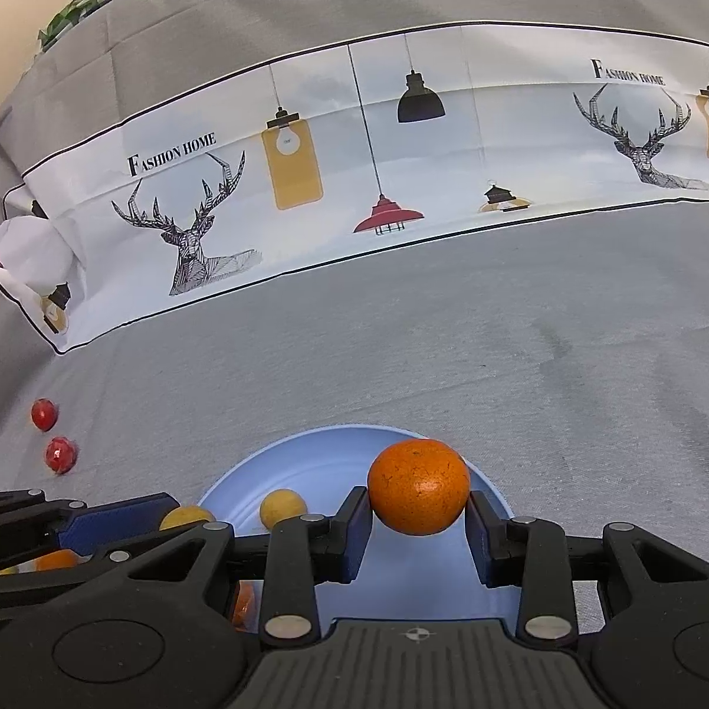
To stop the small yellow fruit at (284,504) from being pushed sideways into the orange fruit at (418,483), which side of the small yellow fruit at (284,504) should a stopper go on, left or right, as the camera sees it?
right
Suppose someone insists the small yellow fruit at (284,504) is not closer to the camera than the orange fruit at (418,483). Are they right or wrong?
right
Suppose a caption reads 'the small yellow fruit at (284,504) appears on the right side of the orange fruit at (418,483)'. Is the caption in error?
yes
